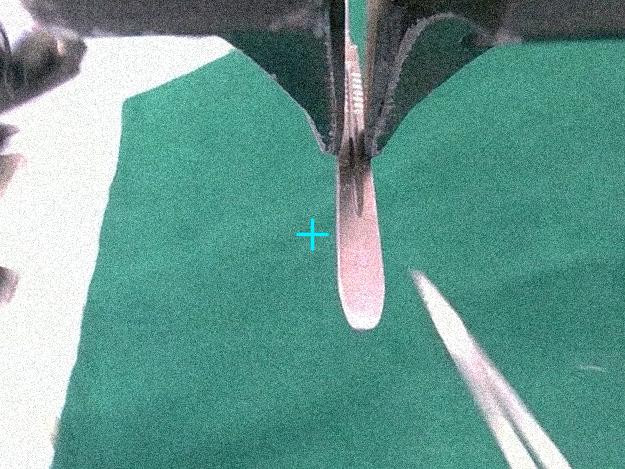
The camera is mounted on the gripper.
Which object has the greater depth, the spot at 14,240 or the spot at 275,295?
I'd go with the spot at 14,240.

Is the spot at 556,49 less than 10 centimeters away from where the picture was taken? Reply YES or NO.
NO

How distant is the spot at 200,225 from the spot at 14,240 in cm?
I get 18.5 centimeters.

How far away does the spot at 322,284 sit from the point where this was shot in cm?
About 22.6 centimeters from the camera.

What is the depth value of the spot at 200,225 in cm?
It's 28.3 centimeters away.

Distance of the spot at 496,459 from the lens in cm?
The spot at 496,459 sits about 16.1 centimeters away.

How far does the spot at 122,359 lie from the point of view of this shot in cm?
It's roughly 26.0 centimeters from the lens.

